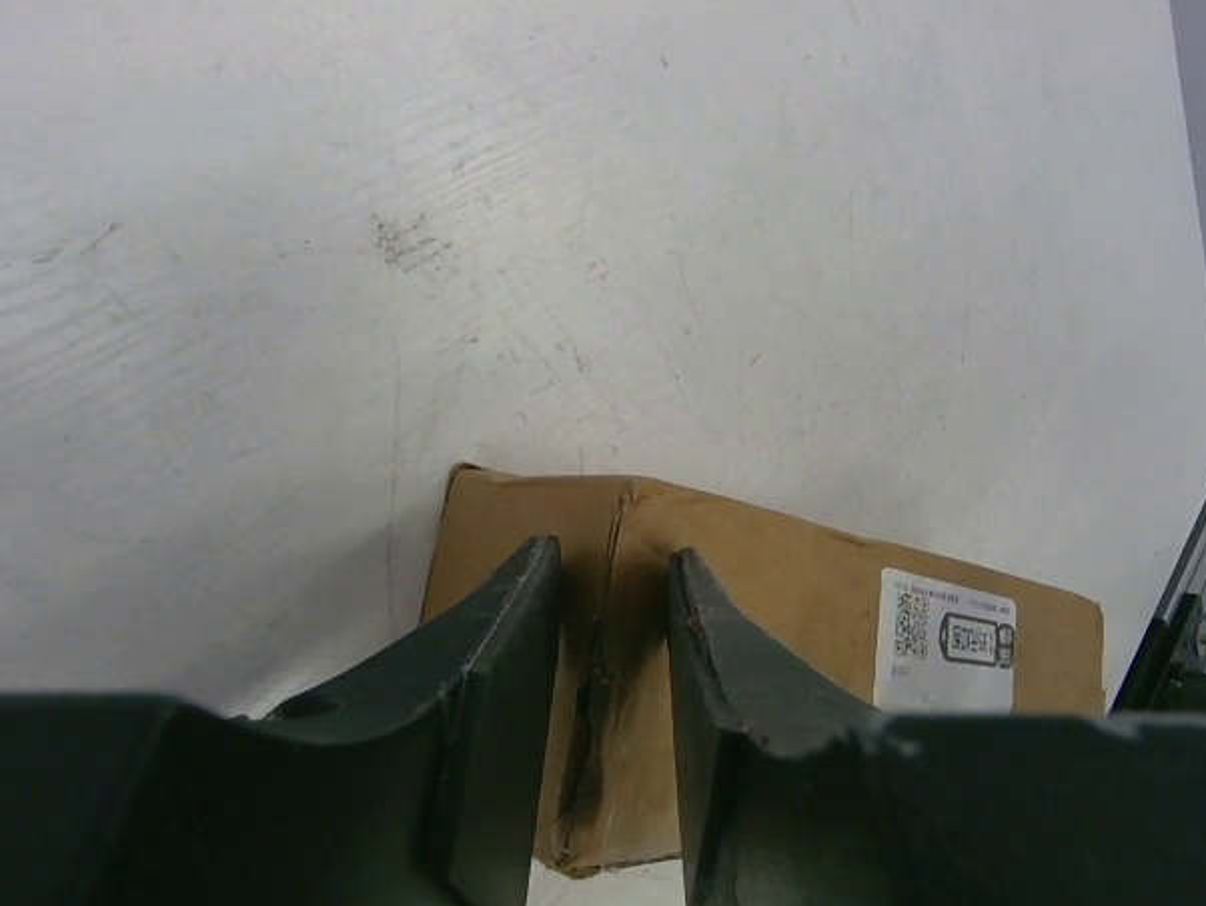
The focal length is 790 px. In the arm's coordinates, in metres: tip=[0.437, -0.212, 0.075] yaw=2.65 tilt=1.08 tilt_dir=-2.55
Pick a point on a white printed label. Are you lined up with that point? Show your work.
White printed label: pixel (946, 634)
Where the gripper would land if lowered straight down: (591, 559)
Offset right in the image: about 0.115 m
Offset up in the image: about -0.027 m
Image right, in the arm's axes = (cos(yaw), sin(yaw)) = (cos(2.65), sin(2.65)) = (-0.882, 0.472)
Image up, in the arm's axes = (-sin(yaw), cos(yaw)) = (-0.472, -0.882)
Move = offset right * image right + offset up * image up = 0.115 * (-0.882, 0.472) + (-0.027) * (-0.472, -0.882) = (-0.089, 0.078) m
New position = tip + move = (0.437, -0.212) + (-0.089, 0.078) = (0.348, -0.134) m
Length of the move = sqrt((-0.089)^2 + 0.078^2) = 0.118 m
Lined up (within 0.02 m)? 0.118 >= 0.02, so no
